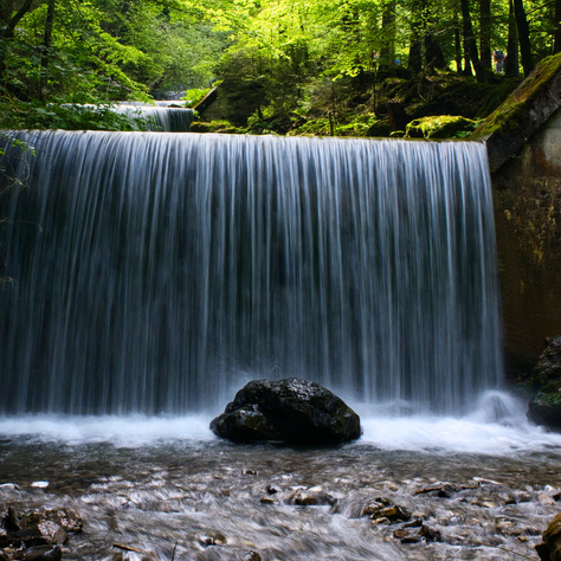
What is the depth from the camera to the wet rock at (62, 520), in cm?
501.6
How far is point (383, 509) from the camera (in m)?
5.39
